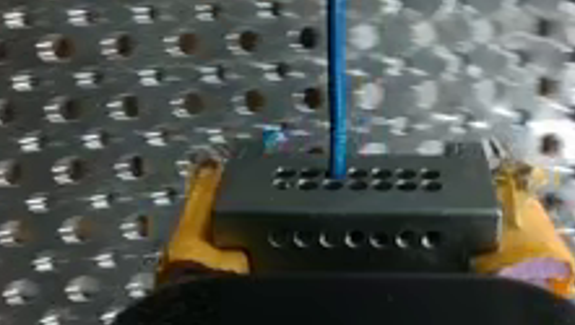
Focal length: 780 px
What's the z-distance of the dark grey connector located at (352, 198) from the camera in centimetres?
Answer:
11.8
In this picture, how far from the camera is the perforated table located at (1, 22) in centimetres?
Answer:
25.8
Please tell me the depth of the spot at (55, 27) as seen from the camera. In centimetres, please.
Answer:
25.8
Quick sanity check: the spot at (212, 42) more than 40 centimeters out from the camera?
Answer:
no
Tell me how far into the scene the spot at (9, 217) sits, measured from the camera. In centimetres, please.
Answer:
26.7
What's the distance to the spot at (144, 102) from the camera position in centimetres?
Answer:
26.1
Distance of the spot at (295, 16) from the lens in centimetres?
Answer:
25.6
